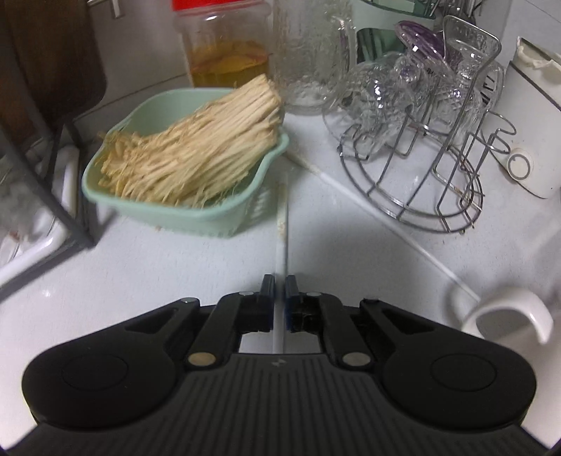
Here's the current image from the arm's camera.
Prompt: Depth ordering question: the white table seen at (175,267) in front of the mint-green plastic basket seen at (196,214) relative to the camera? True or false?
Response: False.

Prompt: How far away from the viewer does pixel (319,246) sit? Tell me briefly.
Response: Maybe 193 millimeters.

Prompt: camera to pixel (162,66) distance pls
Answer in a sentence.
Response: It's about 252 millimeters away.

Prompt: Would you say pixel (425,234) or pixel (162,288) is farther from the camera? Tell me briefly.
Response: pixel (425,234)

